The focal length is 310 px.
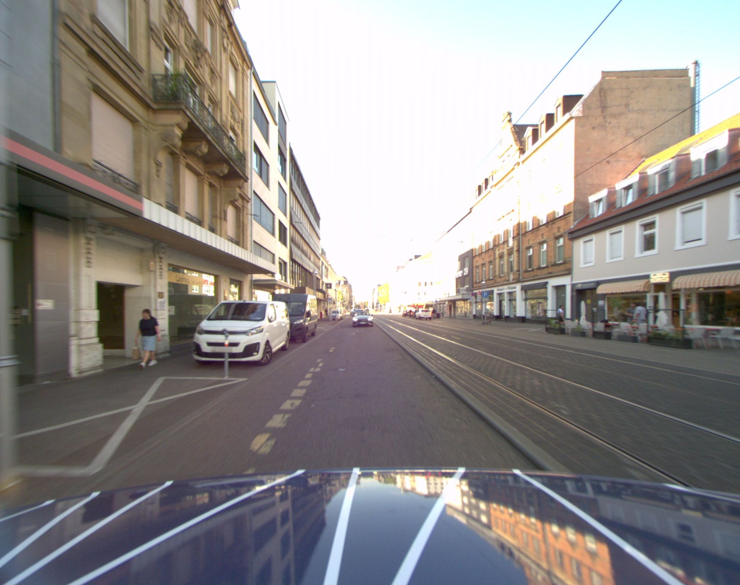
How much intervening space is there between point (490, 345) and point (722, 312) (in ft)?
44.0

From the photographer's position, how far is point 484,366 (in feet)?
28.0

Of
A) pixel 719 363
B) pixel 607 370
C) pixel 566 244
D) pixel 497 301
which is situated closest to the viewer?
pixel 607 370

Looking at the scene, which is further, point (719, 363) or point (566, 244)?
point (566, 244)

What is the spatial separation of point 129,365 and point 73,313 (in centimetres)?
175

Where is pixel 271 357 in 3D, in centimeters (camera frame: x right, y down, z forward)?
(-351, 231, 1068)

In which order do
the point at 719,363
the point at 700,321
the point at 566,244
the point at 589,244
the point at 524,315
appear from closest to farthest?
the point at 719,363 < the point at 700,321 < the point at 589,244 < the point at 566,244 < the point at 524,315

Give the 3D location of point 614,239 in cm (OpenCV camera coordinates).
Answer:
(1594, -338, 2140)

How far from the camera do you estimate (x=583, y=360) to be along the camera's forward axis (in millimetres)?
9537

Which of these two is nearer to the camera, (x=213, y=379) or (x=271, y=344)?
(x=213, y=379)

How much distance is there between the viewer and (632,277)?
19624 mm

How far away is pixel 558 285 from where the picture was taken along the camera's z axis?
2684cm

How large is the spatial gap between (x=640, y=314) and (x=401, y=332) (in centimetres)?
1218

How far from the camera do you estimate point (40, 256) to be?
597 centimetres

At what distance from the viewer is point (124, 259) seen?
8.74m

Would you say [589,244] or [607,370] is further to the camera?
[589,244]

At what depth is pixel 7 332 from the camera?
566cm

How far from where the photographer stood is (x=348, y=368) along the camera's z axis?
8.69 meters

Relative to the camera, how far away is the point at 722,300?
54.9 ft

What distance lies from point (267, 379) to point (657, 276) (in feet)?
67.8

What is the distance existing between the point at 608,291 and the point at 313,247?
32936 mm

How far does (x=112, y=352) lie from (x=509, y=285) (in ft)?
113

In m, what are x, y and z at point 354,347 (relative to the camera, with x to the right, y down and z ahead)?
(-0.69, 2.40, 13.28)
